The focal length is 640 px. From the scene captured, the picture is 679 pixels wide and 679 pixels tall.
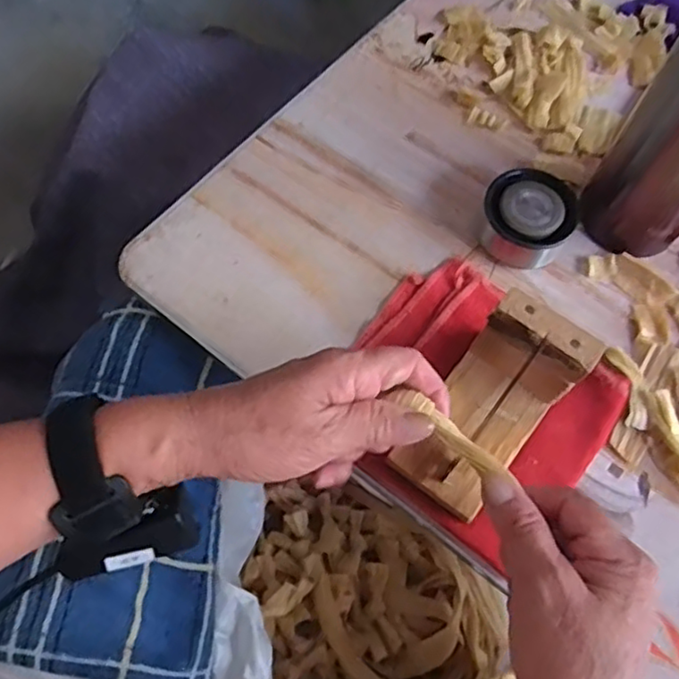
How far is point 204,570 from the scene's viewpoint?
447mm

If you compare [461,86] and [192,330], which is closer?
[192,330]

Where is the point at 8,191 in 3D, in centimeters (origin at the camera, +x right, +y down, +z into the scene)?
(-54.6, -24.4, 104.9)

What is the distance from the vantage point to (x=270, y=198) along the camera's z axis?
0.476 m

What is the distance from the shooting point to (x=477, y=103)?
0.520 metres

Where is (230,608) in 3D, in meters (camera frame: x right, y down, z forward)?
(-0.081, 0.200, 0.472)

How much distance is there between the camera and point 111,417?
292 millimetres

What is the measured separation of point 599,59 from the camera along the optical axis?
547 mm

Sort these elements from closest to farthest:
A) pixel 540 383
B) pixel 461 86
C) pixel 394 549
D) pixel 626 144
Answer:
pixel 540 383 < pixel 626 144 < pixel 461 86 < pixel 394 549

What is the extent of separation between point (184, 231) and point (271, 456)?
0.229 m

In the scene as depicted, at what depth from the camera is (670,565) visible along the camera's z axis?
14.85 inches

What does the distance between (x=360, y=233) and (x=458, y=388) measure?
0.469 ft

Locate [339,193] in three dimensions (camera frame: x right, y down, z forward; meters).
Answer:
(0.000, -0.111, 0.484)

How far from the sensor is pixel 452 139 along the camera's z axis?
0.510 m

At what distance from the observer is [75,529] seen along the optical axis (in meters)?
0.290

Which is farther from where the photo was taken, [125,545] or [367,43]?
[367,43]

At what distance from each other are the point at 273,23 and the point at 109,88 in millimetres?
718

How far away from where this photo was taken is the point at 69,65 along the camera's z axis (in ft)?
3.800

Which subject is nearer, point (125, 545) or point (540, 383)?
point (125, 545)

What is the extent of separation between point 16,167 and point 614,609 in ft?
3.678

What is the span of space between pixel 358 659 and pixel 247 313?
0.379m

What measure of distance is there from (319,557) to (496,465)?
14.68 inches

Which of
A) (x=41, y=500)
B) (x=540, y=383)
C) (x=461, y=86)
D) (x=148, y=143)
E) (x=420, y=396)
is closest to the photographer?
(x=41, y=500)
